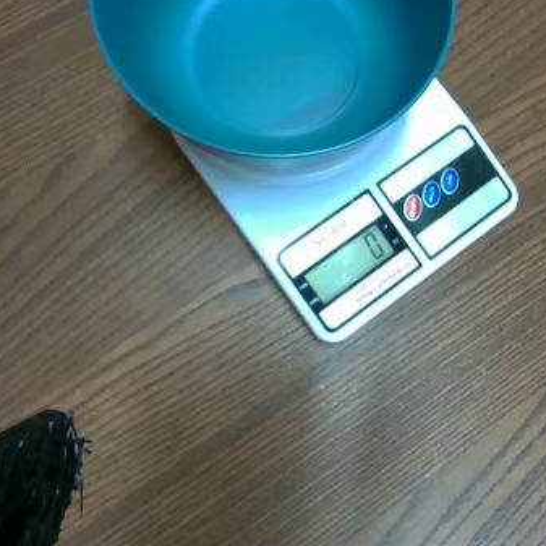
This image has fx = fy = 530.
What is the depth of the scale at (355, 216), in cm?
32.3
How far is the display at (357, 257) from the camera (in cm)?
30.6
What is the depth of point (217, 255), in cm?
31.7
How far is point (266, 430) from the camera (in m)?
0.301
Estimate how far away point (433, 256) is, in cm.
31.2
